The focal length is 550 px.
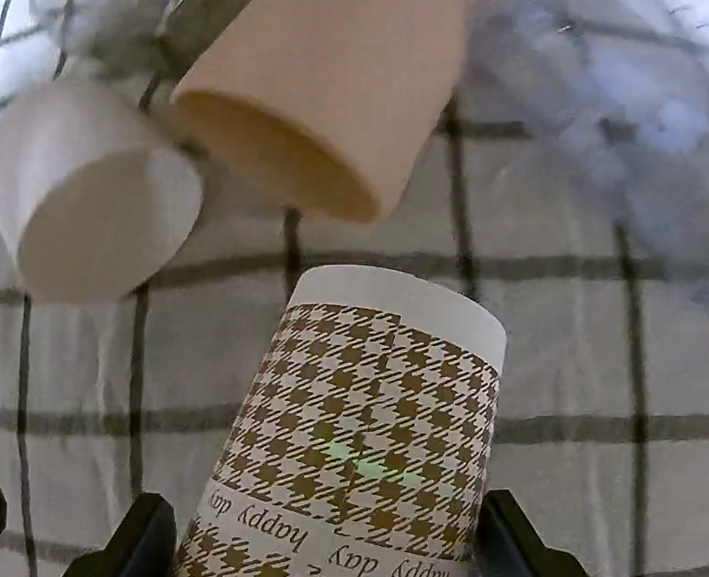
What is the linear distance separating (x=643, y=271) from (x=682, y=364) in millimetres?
34

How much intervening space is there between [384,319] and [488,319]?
0.023 m

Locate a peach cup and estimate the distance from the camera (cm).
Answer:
(333, 70), 13.0 cm

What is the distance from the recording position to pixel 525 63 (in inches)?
5.73

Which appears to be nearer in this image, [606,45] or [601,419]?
[606,45]

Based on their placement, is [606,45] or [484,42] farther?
[484,42]

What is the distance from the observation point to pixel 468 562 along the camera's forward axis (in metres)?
0.095

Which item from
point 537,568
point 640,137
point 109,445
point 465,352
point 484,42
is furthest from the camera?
point 109,445

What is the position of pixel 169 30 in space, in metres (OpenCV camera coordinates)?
(-0.061, -0.090, 0.164)

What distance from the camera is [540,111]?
5.97 inches

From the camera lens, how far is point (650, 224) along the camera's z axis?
0.468 feet

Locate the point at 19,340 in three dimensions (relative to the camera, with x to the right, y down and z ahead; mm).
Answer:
(-142, 18, 201)

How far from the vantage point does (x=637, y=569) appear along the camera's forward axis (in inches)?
5.70

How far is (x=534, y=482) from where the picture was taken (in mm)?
158

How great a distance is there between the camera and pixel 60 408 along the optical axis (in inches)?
7.48

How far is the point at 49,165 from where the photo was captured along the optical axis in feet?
0.455

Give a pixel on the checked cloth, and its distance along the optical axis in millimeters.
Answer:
(668,458), 152 millimeters

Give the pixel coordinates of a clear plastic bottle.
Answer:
[668, 123]

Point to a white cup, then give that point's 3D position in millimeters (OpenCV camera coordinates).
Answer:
(89, 192), at (-78, -31, 148)

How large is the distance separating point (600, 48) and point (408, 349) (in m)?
0.102

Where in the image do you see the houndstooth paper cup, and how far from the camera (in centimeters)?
(340, 511), 8.3 centimeters

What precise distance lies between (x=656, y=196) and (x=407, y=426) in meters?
0.096
